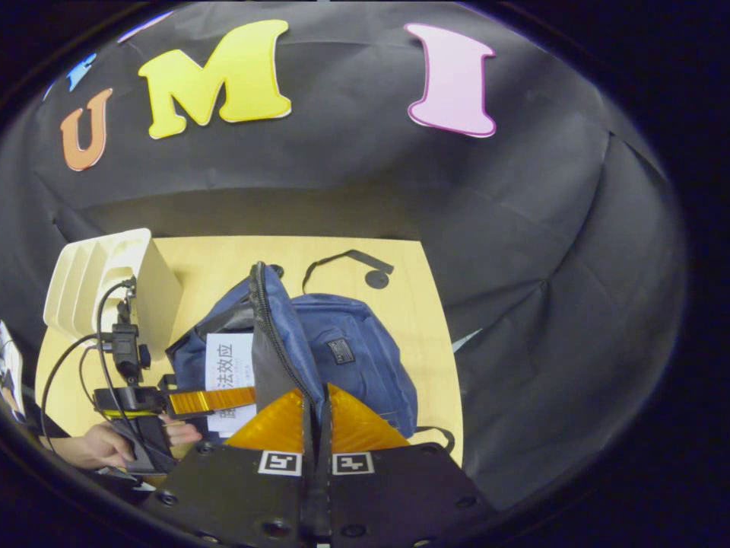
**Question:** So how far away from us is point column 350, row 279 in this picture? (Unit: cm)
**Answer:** It's about 57.8cm away.

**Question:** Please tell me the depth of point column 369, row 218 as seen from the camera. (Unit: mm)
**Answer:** Roughly 608mm from the viewpoint.

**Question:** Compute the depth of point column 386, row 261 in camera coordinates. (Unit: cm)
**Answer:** About 63.4cm.

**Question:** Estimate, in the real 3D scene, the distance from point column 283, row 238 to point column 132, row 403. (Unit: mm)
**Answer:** About 573mm, straight-line.

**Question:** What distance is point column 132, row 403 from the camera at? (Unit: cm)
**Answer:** Estimated at 13.3cm.

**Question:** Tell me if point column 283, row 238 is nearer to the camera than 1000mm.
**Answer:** Yes.

